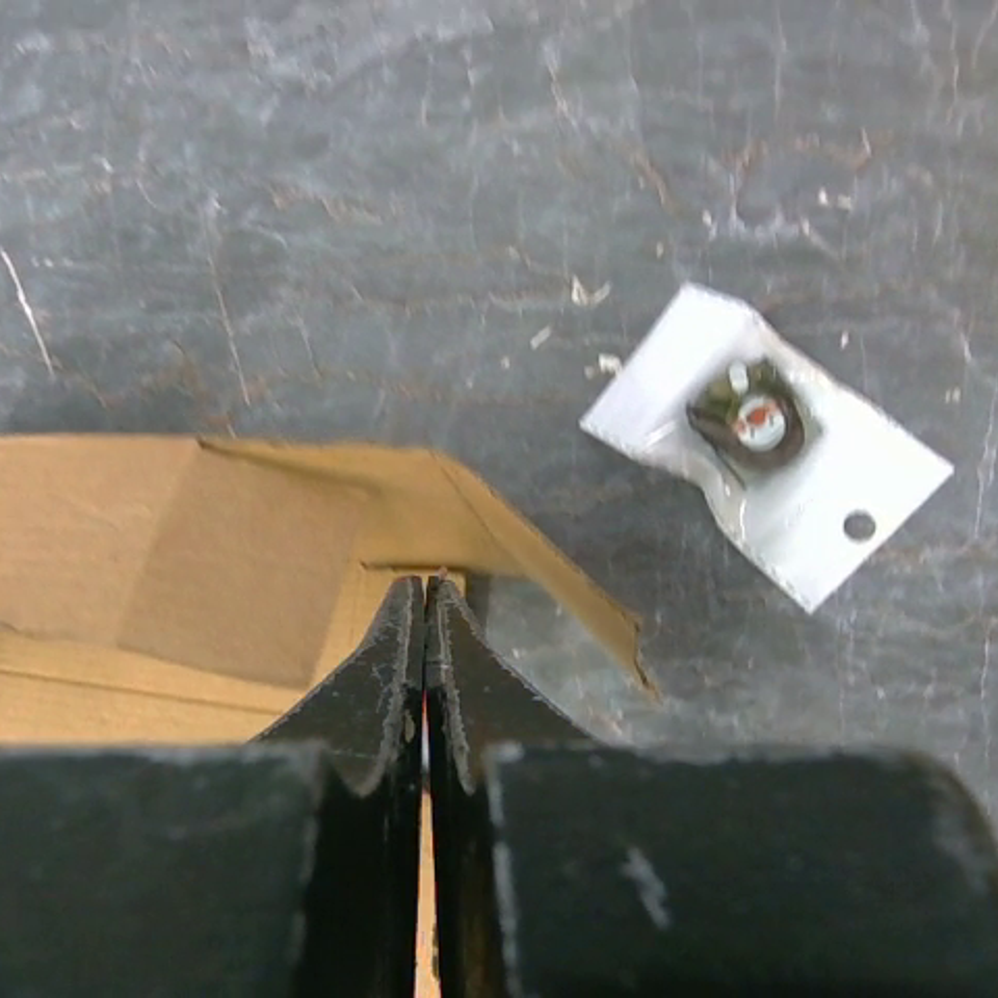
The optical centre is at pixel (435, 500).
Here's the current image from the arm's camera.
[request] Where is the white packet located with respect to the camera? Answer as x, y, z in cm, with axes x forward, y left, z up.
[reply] (21.1, -11.1, 0.8)
